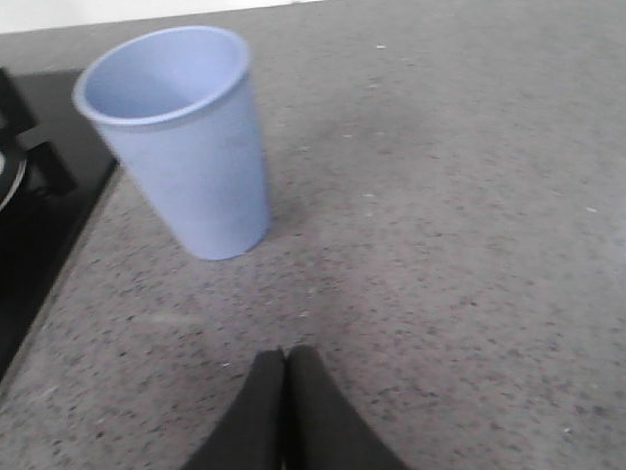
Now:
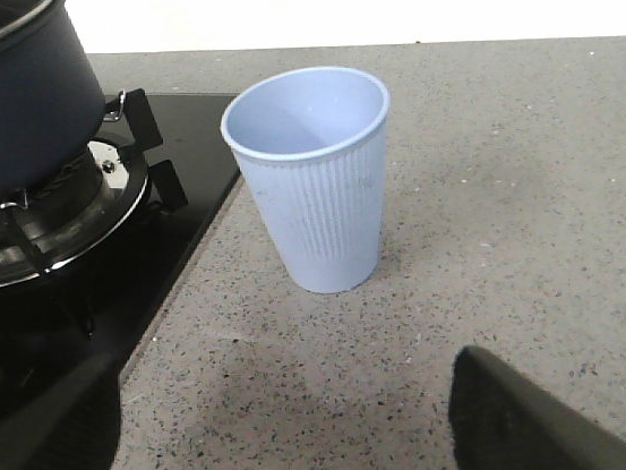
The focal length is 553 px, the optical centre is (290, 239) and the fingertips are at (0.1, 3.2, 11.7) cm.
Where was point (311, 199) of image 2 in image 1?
[183, 163]
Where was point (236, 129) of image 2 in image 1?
[96, 98]
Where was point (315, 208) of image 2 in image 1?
[189, 172]
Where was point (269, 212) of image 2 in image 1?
[145, 181]
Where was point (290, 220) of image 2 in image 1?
[167, 187]
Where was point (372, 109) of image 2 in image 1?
[232, 65]
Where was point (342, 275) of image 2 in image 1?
[234, 240]
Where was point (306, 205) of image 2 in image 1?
[179, 170]
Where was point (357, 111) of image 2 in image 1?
[218, 69]
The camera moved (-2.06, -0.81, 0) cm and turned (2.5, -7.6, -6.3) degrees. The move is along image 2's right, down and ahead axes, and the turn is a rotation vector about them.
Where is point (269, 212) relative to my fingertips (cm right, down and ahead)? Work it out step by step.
In image 1: (145, 181)
Lens distortion: small
Corrected for the turn = (145, 181) rotated by (-2.5, 7.6, 6.3) degrees = (227, 195)
Disparity in x = 227 - 269 = -42 px
Pixels from centre = 227 - 290 = -63 px
Depth = (focal length * move right - pixels from centre * move ahead) / disparity = (553 * (-2.06) - (-63) * 0) / (-42) = (-1139.18 - 0) / (-42) = -1139.18 / (-42) = 27.1 cm
Right of the camera = (x - centre x) * depth / focal length = (269 - 290) * 27.1 / 553 = -1.0 cm
Down from the camera = (y - centre y) * depth / focal length = (212 - 239) * 27.1 / 553 = -1.3 cm
From the fingertips = (right, down, depth) - fingertips = (-1.0, -1.3, 27.1) - (0.1, 3.2, 11.7) = (-1.1, -4.5, 15.4) cm
If I closed now, would that point be between the fingertips? no
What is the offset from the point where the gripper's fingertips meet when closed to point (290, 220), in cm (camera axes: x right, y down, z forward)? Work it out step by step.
In image 1: (167, 187)
Lens distortion: small
Corrected for the turn = (167, 187) rotated by (-2.5, 7.6, 6.3) degrees = (247, 203)
Disparity in x = 247 - 290 = -43 px
Pixels from centre = 247 - 290 = -43 px
Depth = (focal length * move right - pixels from centre * move ahead) / disparity = (553 * (-2.06) - (-43) * 0) / (-43) = (-1139.18 - 0) / (-43) = -1139.18 / (-43) = 26.5 cm
Right of the camera = (x - centre x) * depth / focal length = (290 - 290) * 26.5 / 553 = 0.0 cm
Down from the camera = (y - centre y) * depth / focal length = (220 - 239) * 26.5 / 553 = -0.9 cm
From the fingertips = (right, down, depth) - fingertips = (0.0, -0.9, 26.5) - (0.1, 3.2, 11.7) = (-0.1, -4.1, 14.8) cm
If I closed now, would that point be between the fingertips? no
